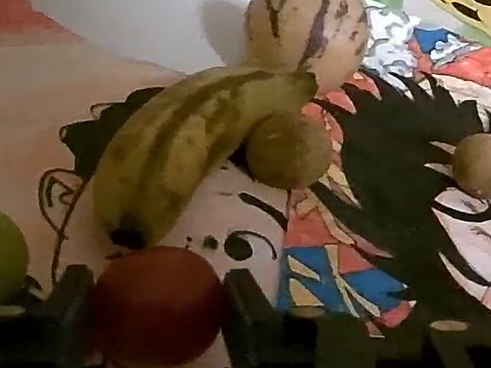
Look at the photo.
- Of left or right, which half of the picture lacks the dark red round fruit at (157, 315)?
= right
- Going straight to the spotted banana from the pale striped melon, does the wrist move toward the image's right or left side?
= left
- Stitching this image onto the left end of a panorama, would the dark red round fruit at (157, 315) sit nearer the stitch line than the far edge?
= no
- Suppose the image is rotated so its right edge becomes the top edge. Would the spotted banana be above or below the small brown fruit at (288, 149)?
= below
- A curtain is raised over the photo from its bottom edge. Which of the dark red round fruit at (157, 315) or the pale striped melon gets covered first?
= the dark red round fruit
